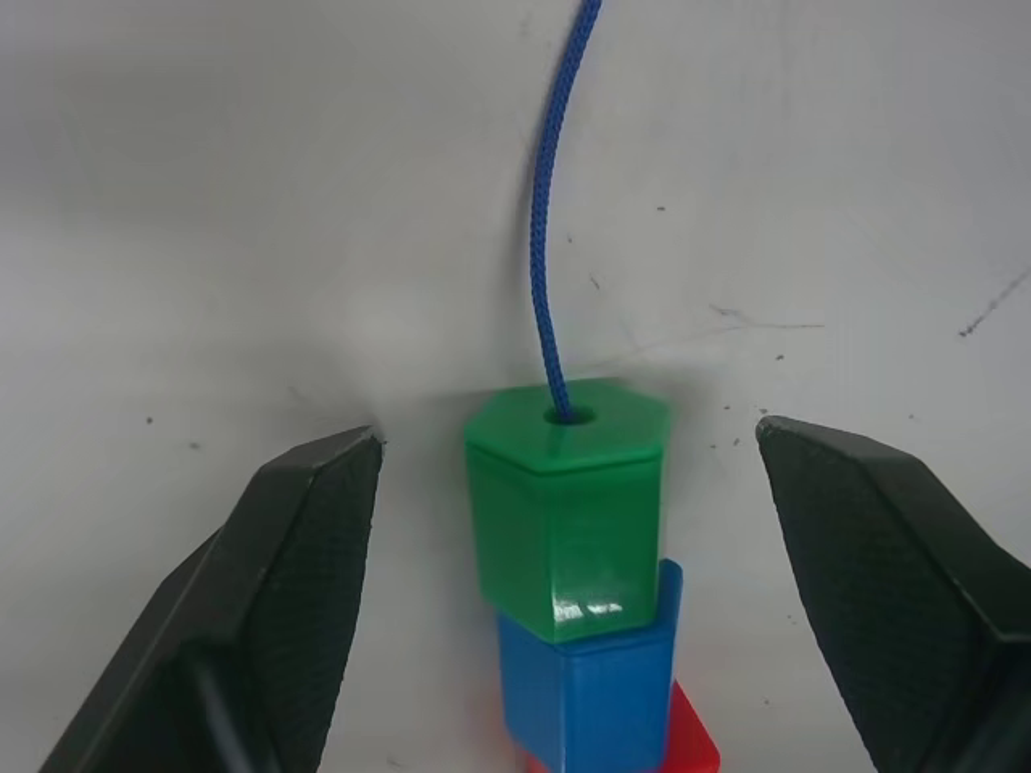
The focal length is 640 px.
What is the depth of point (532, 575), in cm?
9.3
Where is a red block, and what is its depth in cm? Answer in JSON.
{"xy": [693, 739], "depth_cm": 11.6}
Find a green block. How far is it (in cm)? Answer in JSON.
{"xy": [567, 495], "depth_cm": 8.6}
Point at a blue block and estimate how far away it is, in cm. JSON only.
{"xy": [588, 699], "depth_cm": 9.8}
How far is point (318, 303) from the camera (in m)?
0.095
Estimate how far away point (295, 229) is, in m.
0.091
